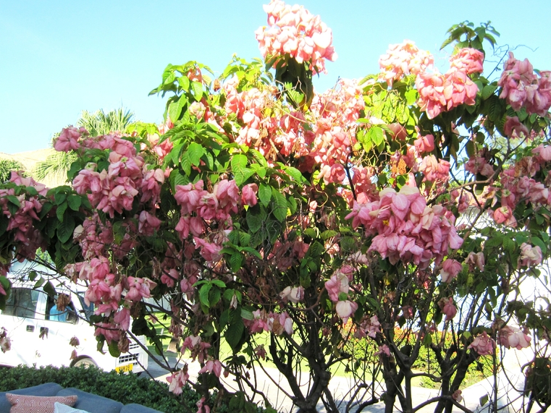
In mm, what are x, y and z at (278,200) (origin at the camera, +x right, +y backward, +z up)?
(12, -2264, 23)

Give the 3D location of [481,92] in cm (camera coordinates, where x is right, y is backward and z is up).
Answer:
(86, -236, 48)

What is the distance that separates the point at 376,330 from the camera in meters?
2.40

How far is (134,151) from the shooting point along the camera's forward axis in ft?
7.60

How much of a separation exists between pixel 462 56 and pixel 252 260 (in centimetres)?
128

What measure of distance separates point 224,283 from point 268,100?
0.90 metres

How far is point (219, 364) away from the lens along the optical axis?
241cm

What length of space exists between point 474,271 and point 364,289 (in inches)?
21.5

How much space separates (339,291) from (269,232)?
436mm

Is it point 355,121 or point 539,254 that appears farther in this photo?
point 355,121

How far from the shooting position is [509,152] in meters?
2.76

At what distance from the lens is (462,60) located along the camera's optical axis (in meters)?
2.36

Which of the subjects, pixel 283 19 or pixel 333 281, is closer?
pixel 333 281

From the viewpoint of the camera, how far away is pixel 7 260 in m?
2.32

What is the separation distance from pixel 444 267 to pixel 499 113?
741 millimetres

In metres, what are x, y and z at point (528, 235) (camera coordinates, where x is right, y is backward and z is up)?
(1.00, -2.21, -0.11)

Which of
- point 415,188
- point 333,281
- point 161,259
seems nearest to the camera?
point 415,188

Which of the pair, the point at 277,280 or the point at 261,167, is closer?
the point at 261,167

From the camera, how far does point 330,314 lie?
10.7 feet

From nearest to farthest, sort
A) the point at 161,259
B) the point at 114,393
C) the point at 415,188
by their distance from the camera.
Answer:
the point at 415,188 → the point at 161,259 → the point at 114,393

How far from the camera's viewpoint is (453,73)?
226 centimetres

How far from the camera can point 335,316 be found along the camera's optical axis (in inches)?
113

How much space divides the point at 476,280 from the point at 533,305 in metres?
0.30
